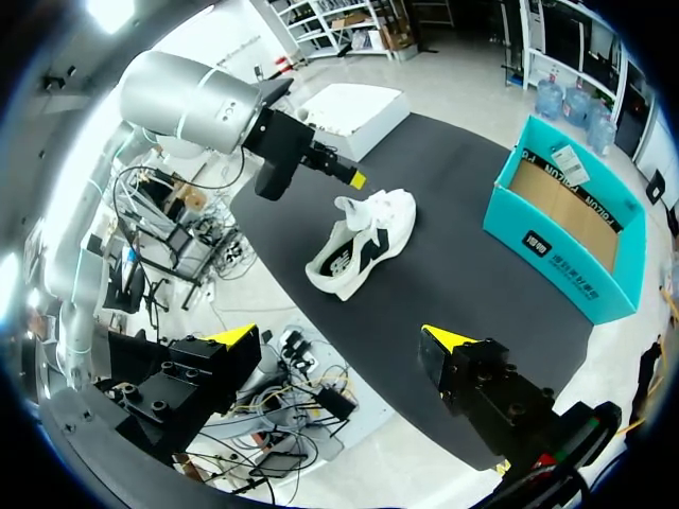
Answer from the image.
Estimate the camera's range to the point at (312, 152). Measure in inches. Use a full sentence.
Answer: Looking through the camera, the point at (312, 152) is about 10.8 inches away.
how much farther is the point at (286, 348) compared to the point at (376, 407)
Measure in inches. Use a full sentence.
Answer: Seen from the camera, the point at (286, 348) lies further off than the point at (376, 407) by about 9.6 inches.
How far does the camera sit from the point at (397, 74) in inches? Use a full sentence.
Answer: From the lens, the point at (397, 74) is about 87.5 inches away.
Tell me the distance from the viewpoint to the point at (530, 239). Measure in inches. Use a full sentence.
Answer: The estimated depth of the point at (530, 239) from the camera is 12.1 inches.
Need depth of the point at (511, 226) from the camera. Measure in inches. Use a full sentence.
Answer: From the viewpoint of this photo, the point at (511, 226) is 13.2 inches away.
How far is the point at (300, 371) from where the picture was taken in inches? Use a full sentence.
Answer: The camera's distance to the point at (300, 371) comes out to 42.8 inches.
